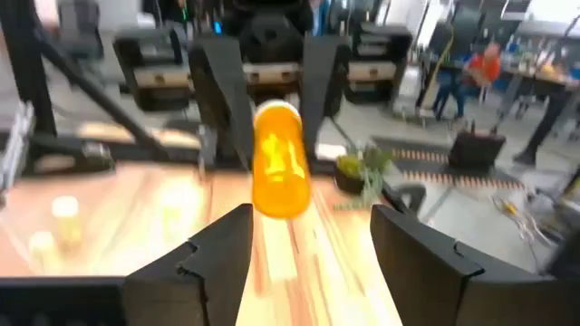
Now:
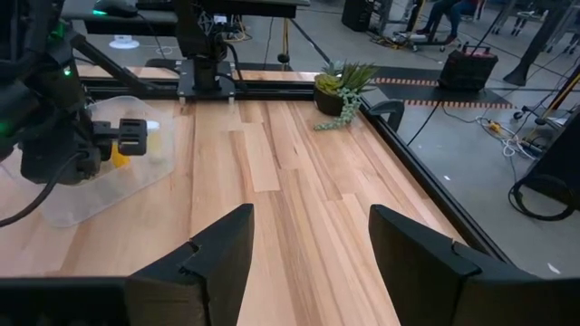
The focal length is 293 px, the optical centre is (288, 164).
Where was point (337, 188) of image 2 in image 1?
[360, 283]
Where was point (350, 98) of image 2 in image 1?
[371, 179]
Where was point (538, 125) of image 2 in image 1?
[554, 209]
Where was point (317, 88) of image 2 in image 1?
[339, 168]
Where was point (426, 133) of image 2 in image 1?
[438, 209]
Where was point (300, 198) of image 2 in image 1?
[319, 291]
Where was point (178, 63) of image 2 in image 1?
[201, 131]
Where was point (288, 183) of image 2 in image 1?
[306, 271]
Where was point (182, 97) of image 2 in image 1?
[202, 166]
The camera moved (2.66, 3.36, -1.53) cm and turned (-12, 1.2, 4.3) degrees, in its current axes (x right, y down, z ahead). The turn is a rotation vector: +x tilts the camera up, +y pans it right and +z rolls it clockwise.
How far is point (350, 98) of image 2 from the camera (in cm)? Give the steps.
Match in image 1: (371, 179)
Lens distortion: small
With the camera's turn undone = (371, 179) rotated by (12, -1.2, -4.3) degrees = (364, 111)
Shift in x = 364 - 350 = 14 px
Pixels from centre = 364 - 288 = 76 px
Depth = (focal length * move right - pixels from centre * move ahead) / shift = (293 * 2.66 - 76 * (-1.53)) / 14 = (779.38 - (-116.28)) / 14 = 895.66 / 14 = 64.0 cm
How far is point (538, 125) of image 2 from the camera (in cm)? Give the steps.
Match in image 1: (554, 209)
Lens distortion: small
With the camera's turn undone = (554, 209) rotated by (12, -1.2, -4.3) degrees = (543, 128)
Shift in x = 543 - 538 = 5 px, too small to triangulate
Depth ≈ 265.8 cm
